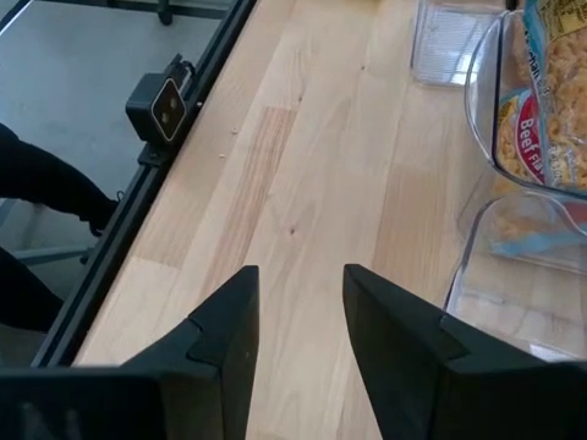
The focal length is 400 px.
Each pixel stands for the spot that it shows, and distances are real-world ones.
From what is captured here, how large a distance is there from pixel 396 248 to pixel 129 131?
1.429 m

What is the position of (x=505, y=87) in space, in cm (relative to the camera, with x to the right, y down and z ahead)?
(12.9, -8.1, 25.1)

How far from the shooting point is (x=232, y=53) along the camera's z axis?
431 mm

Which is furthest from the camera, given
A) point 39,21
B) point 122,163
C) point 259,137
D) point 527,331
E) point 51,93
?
point 39,21

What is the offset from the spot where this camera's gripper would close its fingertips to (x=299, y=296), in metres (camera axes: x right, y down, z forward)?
(0.001, 0.038, 0.184)

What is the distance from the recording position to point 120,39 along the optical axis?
1.784 m

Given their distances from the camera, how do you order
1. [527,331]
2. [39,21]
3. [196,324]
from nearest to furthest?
[196,324] → [527,331] → [39,21]

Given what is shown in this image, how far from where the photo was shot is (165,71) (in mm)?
347

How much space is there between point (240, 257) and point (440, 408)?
0.257 meters

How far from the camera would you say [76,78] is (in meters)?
1.664

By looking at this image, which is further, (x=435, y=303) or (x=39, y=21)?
(x=39, y=21)

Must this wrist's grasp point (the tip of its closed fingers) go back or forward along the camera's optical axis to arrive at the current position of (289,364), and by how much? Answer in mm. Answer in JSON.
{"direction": "forward", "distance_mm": 160}

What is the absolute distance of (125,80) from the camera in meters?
1.641

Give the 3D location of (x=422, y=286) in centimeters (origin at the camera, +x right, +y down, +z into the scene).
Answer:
(9.3, 4.8, 29.6)

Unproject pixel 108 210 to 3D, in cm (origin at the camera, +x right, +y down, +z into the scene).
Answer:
(-48.4, -2.4, 99.9)

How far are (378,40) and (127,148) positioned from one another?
1.247m

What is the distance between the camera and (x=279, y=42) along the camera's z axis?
436 mm

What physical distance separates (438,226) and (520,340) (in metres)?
0.095

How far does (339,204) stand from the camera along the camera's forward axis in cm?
33.1

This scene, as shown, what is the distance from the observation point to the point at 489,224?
0.279 meters

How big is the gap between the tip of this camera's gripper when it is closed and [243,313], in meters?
0.036

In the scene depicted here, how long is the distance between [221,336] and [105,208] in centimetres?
104.0

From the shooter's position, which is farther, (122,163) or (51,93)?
(51,93)

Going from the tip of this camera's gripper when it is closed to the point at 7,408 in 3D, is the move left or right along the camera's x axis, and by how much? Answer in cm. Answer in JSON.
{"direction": "left", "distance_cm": 2.7}

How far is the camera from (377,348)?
3.31 inches

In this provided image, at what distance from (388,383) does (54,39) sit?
2281mm

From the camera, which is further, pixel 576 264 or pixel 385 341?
pixel 576 264
